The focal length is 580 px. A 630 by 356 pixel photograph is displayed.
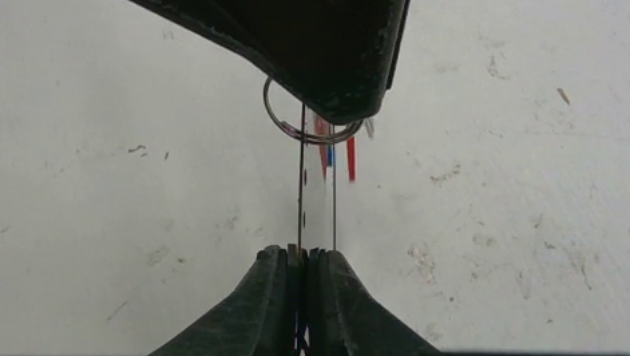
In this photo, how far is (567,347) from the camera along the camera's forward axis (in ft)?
0.83

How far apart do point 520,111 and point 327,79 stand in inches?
9.58

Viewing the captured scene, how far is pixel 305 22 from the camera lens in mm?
100

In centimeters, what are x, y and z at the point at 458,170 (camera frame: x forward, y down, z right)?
(30.1, -0.4, 7.4)

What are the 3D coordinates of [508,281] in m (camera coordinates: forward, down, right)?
(0.268, 0.048, 0.090)

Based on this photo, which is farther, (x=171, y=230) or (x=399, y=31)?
(x=171, y=230)

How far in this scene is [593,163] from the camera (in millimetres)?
308

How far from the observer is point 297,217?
27.7 centimetres

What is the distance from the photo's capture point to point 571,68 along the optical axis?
34.7 cm

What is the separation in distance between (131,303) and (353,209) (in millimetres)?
112

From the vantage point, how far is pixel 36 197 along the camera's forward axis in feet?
0.92

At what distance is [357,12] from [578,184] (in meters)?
0.24

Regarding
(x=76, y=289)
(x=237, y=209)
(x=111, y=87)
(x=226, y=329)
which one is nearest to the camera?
(x=226, y=329)

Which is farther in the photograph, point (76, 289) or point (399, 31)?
point (76, 289)

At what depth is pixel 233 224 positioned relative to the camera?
277 millimetres

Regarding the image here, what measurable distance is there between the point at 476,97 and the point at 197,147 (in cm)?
15.8

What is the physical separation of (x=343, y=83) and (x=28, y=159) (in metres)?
0.23

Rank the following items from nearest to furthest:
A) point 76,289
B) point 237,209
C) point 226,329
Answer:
point 226,329
point 76,289
point 237,209

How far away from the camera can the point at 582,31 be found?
36.5cm

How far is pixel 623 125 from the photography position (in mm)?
324

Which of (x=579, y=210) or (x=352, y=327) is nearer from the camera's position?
(x=352, y=327)

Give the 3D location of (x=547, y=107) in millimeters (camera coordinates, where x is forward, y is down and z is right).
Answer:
(329, -40, 132)

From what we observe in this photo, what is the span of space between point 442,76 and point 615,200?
11.4 centimetres
